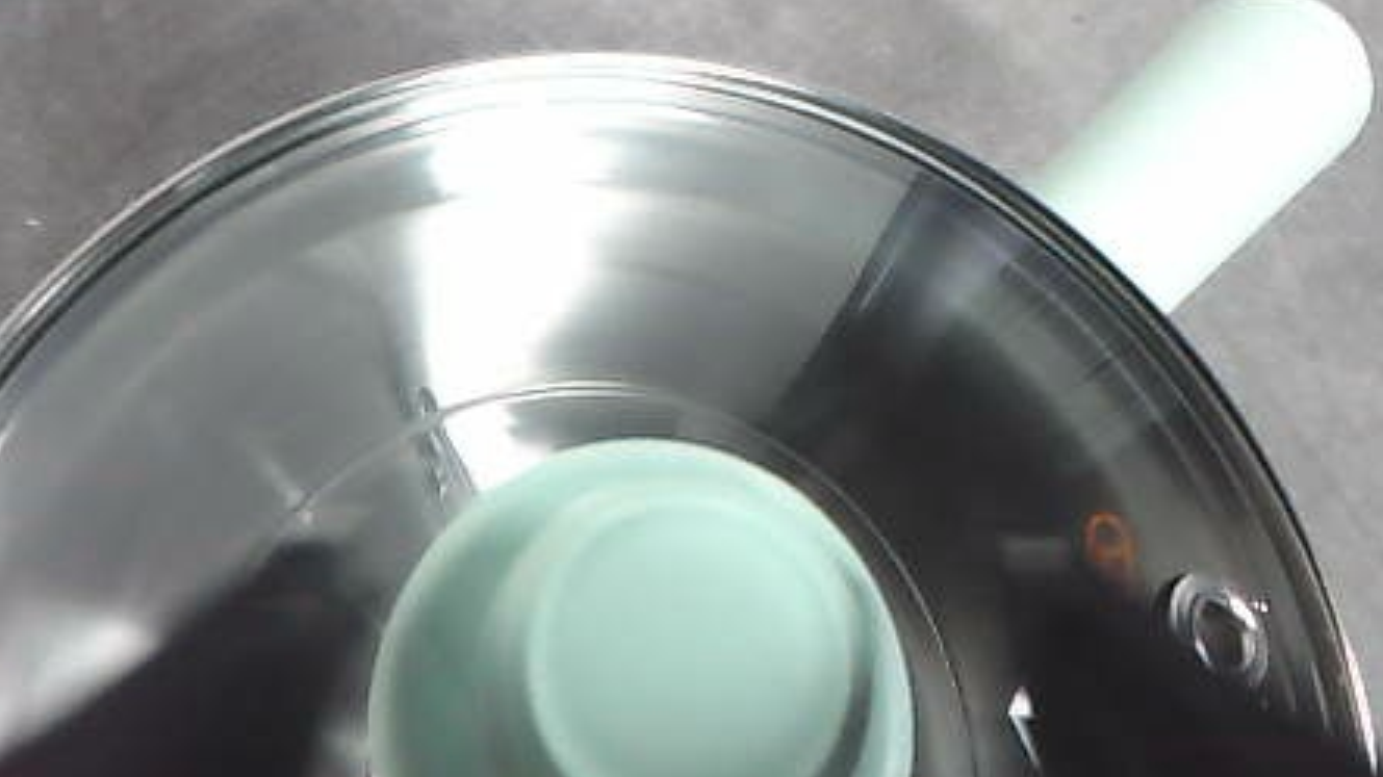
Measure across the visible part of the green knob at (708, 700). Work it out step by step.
Real size ≈ 4.4 cm
Edges: (369, 700), (913, 700)
Size in pixels = 913 − 369 = 544 px
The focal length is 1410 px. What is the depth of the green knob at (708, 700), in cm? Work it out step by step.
Depth = focal length × real size / size in pixels = 1410 × 4.4 / 544 = 11.4 cm
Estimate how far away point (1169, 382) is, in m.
0.17
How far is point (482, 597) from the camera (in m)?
0.11
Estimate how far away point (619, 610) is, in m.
0.11
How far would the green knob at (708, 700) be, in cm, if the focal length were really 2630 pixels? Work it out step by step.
Depth = focal length × real size / size in pixels = 2630 × 4.4 / 544 = 21.3 cm
